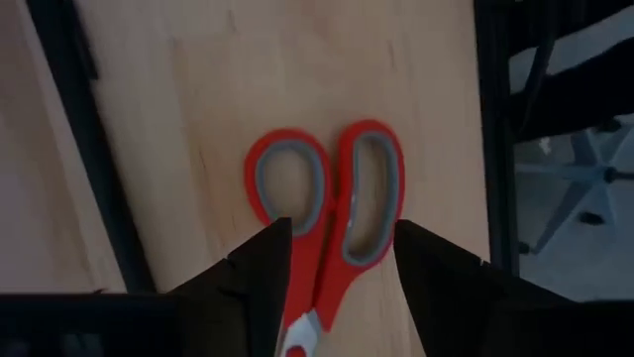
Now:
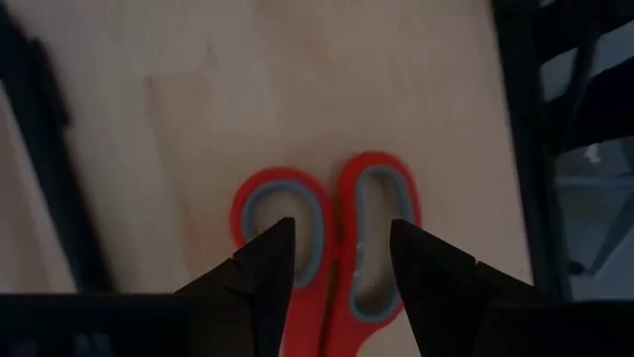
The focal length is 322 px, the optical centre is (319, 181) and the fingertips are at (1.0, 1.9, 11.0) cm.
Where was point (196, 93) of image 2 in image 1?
[217, 57]
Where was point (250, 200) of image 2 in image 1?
[262, 157]
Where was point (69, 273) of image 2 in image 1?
[96, 203]
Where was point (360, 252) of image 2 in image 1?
[353, 204]
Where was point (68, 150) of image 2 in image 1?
[98, 103]
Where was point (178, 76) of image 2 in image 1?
[201, 40]
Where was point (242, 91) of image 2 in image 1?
[257, 58]
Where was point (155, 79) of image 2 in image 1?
[179, 41]
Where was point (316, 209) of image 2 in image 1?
[318, 166]
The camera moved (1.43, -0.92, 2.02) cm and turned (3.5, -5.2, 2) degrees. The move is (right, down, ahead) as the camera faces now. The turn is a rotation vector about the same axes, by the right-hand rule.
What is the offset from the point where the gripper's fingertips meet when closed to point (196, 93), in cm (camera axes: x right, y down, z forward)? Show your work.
Match in image 1: (217, 57)
Lens distortion: small
Corrected for the turn = (217, 57) rotated by (-3.5, 5.2, -2) degrees = (246, 85)
Parallax in x = 246 − 196 = 50 px
Pixels from centre = 246 − 319 = -73 px
Depth = (focal length × move right − pixels from centre × move ahead) ÷ parallax = (322 × 1.43 − (-73) × 2.02) ÷ 50 = (460.46 − (-147.46)) ÷ 50 = 607.92 ÷ 50 = 12.2 cm
Right of the camera = (x − centre x) × depth ÷ focal length = (196 − 319) × 12.2 ÷ 322 = -4.7 cm
Down from the camera = (y − centre y) × depth ÷ focal length = (93 − 181) × 12.2 ÷ 322 = -3.3 cm
Offset = (right, down, depth) − fingertips = (-4.7, -3.3, 12.2) − (1.0, 1.9, 11.0) = (-5.7, -5.2, 1.2) cm
Between the fingers? no
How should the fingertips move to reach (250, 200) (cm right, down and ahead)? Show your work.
Match in image 1: (262, 157)
Lens distortion: small
Corrected for the turn = (262, 157) rotated by (-3.5, 5.2, -2) degrees = (291, 178)
Parallax in x = 291 − 250 = 41 px
Pixels from centre = 291 − 319 = -28 px
Depth = (focal length × move right − pixels from centre × move ahead) ÷ parallax = (322 × 1.43 − (-28) × 2.02) ÷ 41 = (460.46 − (-56.56)) ÷ 41 = 517.02 ÷ 41 = 12.6 cm
Right of the camera = (x − centre x) × depth ÷ focal length = (250 − 319) × 12.6 ÷ 322 = -2.7 cm
Down from the camera = (y − centre y) × depth ÷ focal length = (200 − 181) × 12.6 ÷ 322 = 0.7 cm
Offset = (right, down, depth) − fingertips = (-2.7, 0.7, 12.6) − (1.0, 1.9, 11.0) = (-3.7, -1.2, 1.6) cm
Between the fingers? no
